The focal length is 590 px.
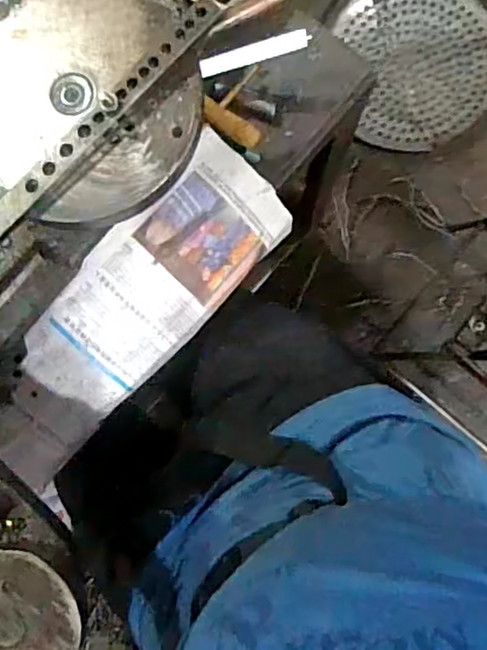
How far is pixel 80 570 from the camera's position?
59.1cm

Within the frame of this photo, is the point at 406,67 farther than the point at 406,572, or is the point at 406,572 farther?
the point at 406,67

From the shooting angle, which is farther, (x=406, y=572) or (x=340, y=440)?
(x=340, y=440)

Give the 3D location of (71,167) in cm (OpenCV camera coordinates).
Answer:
(-12.7, -11.5, 42.8)

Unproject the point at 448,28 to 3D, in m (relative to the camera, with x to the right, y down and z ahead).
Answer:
(0.430, -0.627, 1.289)

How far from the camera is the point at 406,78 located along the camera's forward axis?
1290mm

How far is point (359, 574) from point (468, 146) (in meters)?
1.166

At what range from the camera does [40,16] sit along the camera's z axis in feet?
1.456

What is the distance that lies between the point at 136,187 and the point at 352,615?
0.305 m

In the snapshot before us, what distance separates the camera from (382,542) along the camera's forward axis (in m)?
0.374

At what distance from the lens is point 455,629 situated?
0.266m

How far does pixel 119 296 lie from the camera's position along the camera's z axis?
0.536 meters

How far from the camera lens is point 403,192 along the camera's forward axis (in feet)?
4.175

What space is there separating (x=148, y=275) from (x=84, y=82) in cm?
17.2

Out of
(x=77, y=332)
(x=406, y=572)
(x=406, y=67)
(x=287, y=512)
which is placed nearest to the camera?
(x=406, y=572)

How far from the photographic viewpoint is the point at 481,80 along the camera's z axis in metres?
1.287

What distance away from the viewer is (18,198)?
0.421 metres

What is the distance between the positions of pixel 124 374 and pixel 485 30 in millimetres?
1182

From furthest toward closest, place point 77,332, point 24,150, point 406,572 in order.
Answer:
point 77,332
point 24,150
point 406,572

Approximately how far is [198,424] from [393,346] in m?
0.700

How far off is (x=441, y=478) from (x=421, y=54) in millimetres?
1075

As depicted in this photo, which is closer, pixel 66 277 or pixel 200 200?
pixel 66 277

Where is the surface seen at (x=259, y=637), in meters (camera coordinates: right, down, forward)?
(0.008, 0.172, 0.324)
